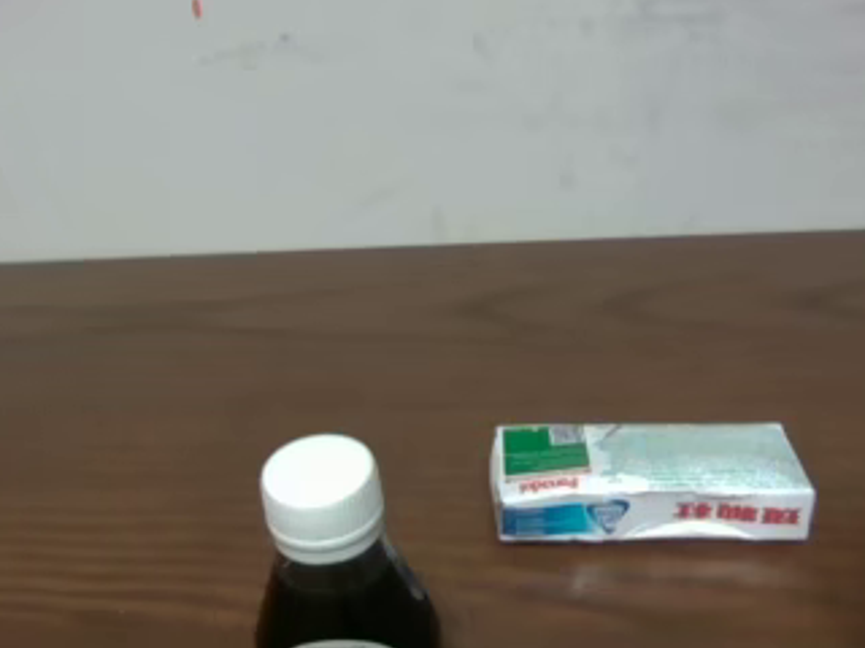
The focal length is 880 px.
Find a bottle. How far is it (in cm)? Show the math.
Position in the image: (350, 635)
Edge pixels: (261, 614), (431, 604)
Size in pixels = √((431 - 261)² + (614 - 604)²) = 170 px
True size ≈ 4.7 cm
Distance = focal length × true size / size in pixels = 880 × 4.7 / 170 = 24.3 cm
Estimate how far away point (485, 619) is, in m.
0.321
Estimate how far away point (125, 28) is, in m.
0.543
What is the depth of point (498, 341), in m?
0.491
